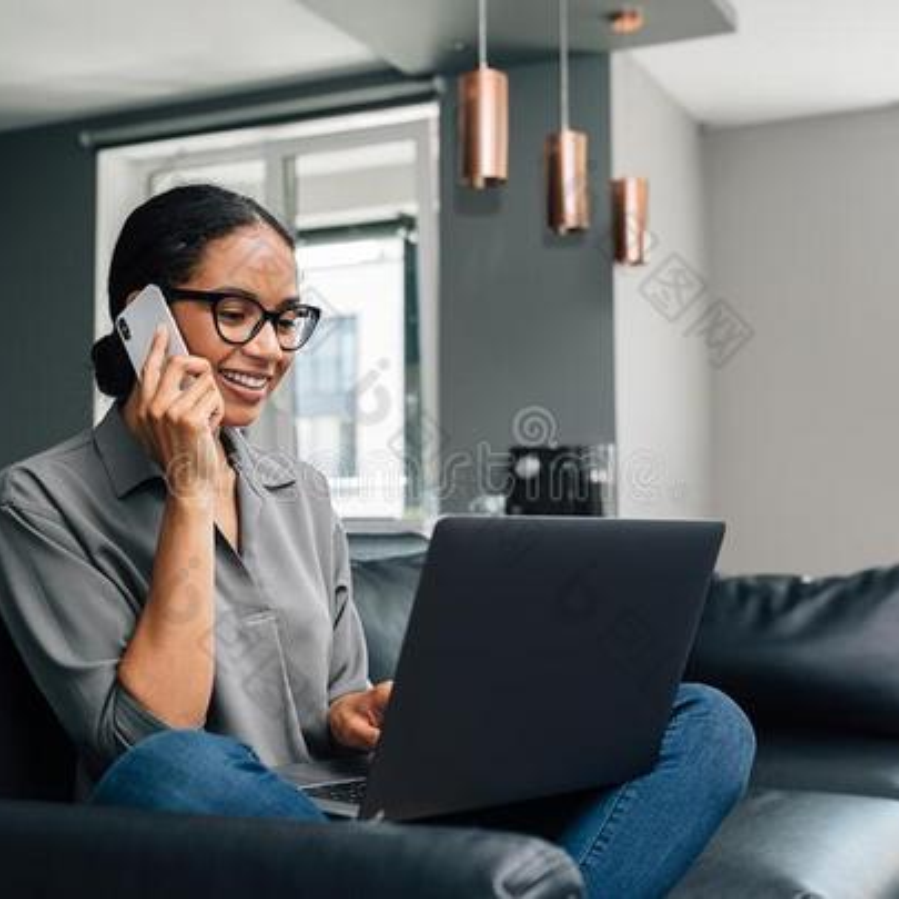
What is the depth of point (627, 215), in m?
3.97
